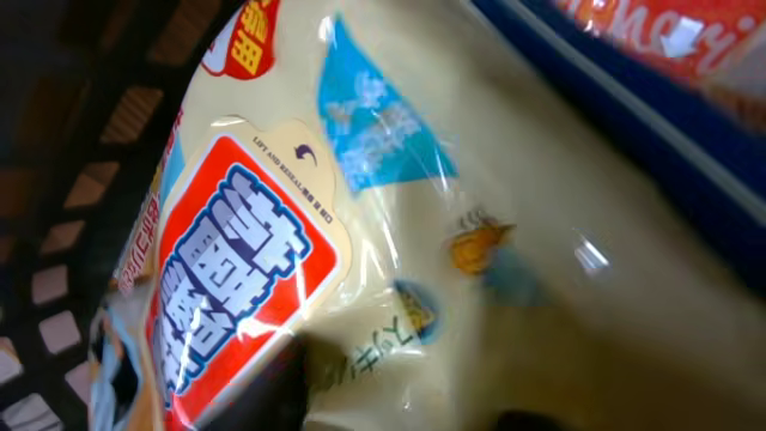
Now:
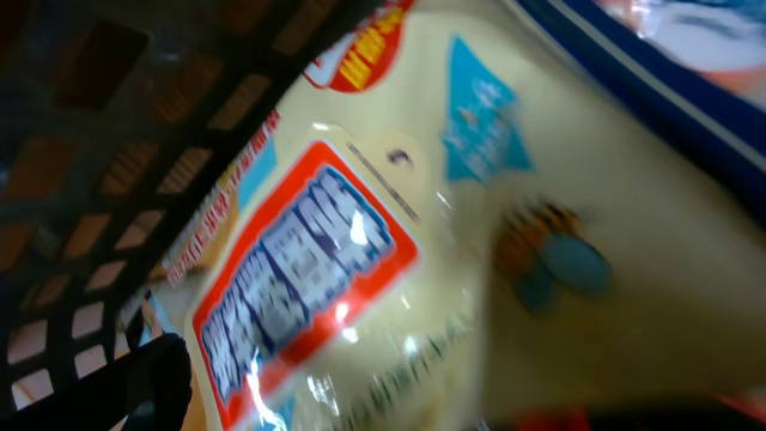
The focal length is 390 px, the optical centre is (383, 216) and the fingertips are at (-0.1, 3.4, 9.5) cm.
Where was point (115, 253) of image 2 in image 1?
[66, 213]
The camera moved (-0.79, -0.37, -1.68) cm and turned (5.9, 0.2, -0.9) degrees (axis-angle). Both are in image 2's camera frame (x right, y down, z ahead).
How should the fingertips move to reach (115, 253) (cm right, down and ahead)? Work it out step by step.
Match in image 1: (66, 213)
Lens distortion: small
Without the rotation = (66, 213) rotated by (-5.9, -0.2, 0.9) degrees = (62, 248)
Disparity in x = 62 - 115 = -53 px
Pixels from centre = 62 - 383 = -321 px
Depth = (focal length · move right - pixels from centre · move ahead) / disparity = (390 · (-0.79) - (-321) · (-1.68)) / (-53) = (-308.1 - 539.28) / (-53) = -847.38 / (-53) = 16.0 cm
Right of the camera ≈ -11.2 cm
Down from the camera ≈ 1.5 cm
From the fingertips = (right, down, depth) - fingertips = (-11.2, 1.5, 16.0) - (-0.1, 3.4, 9.5) = (-11.1, -1.9, 6.5) cm
Would the fingertips close on that exact spot? no
